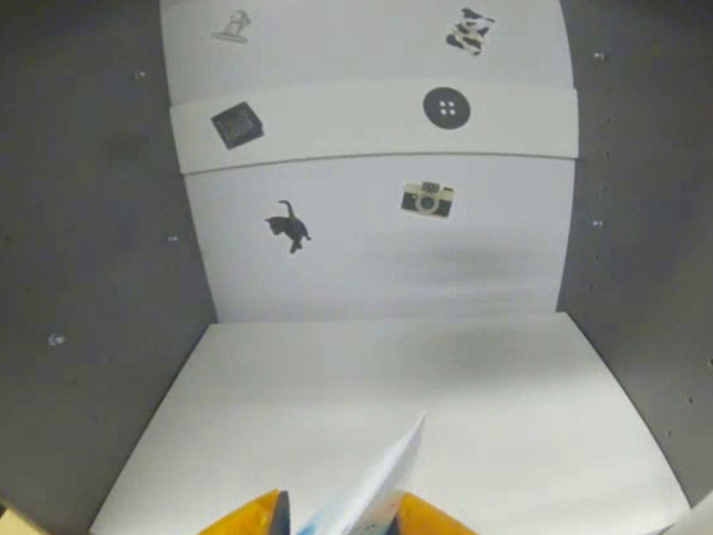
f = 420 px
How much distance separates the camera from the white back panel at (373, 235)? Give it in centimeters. roughly 35.9 centimeters
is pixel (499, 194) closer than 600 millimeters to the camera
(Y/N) Y
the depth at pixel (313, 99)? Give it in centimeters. roughly 31.8 centimeters
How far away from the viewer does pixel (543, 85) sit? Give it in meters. roughly 0.303 meters
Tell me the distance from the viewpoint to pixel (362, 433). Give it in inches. roughly 9.0 inches
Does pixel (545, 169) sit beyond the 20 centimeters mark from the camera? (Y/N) Y
